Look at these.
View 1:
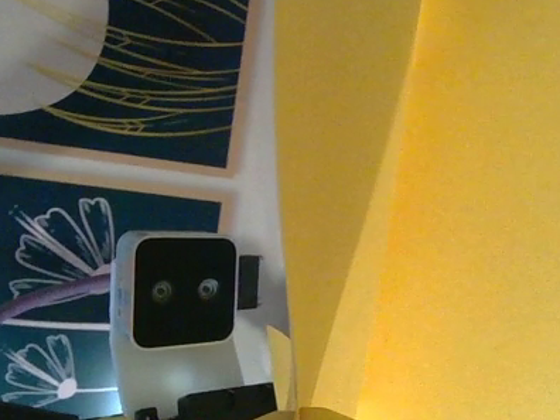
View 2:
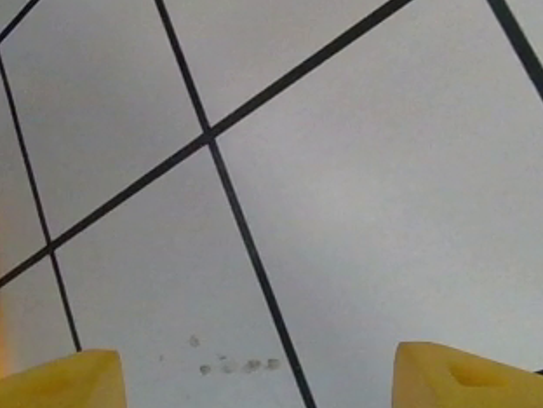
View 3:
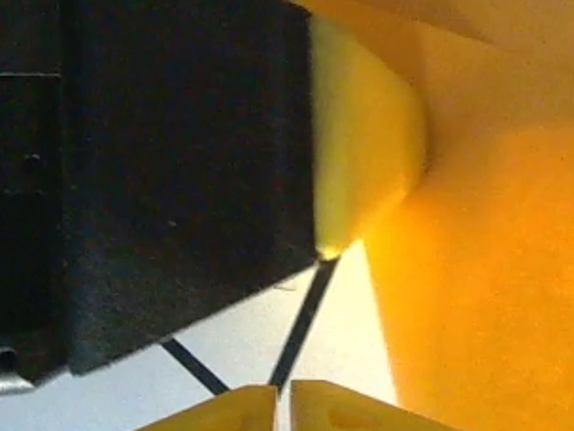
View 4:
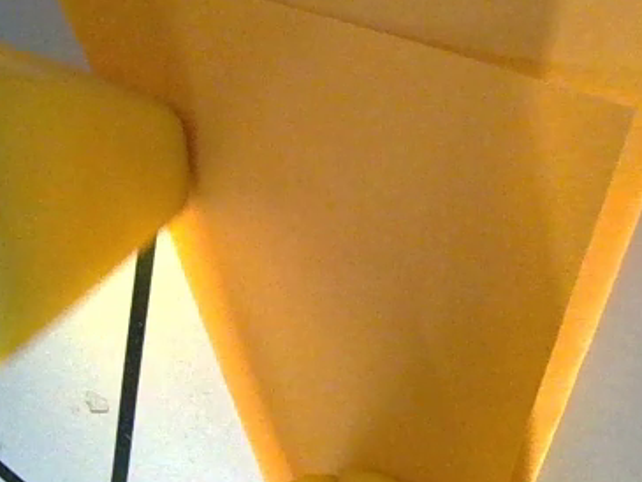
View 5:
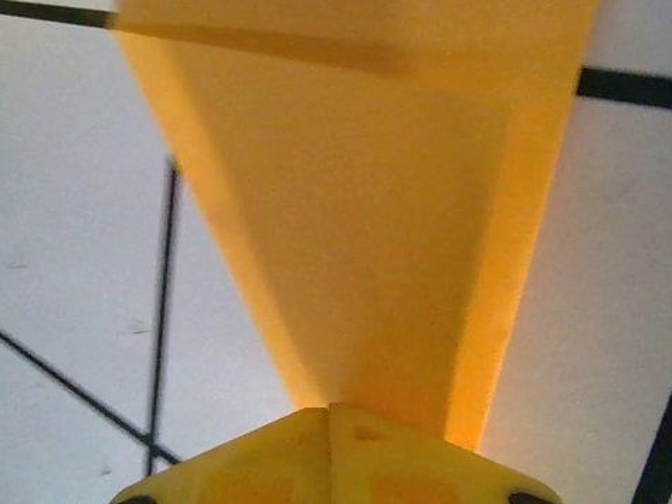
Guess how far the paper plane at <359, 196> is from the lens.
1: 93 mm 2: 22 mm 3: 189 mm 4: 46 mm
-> 1: 93 mm
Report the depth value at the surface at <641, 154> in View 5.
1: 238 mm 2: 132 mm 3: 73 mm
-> 3: 73 mm
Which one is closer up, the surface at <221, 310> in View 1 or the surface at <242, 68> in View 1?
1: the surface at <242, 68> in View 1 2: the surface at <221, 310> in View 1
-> 2: the surface at <221, 310> in View 1
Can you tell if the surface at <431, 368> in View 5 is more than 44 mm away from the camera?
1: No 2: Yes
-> 2: Yes
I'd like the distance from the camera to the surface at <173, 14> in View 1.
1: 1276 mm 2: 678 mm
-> 2: 678 mm
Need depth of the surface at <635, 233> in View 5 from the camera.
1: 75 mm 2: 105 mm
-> 1: 75 mm
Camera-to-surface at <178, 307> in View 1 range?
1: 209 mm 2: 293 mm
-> 1: 209 mm
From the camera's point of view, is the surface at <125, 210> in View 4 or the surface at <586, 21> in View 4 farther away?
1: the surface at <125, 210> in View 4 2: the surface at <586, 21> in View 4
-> 1: the surface at <125, 210> in View 4
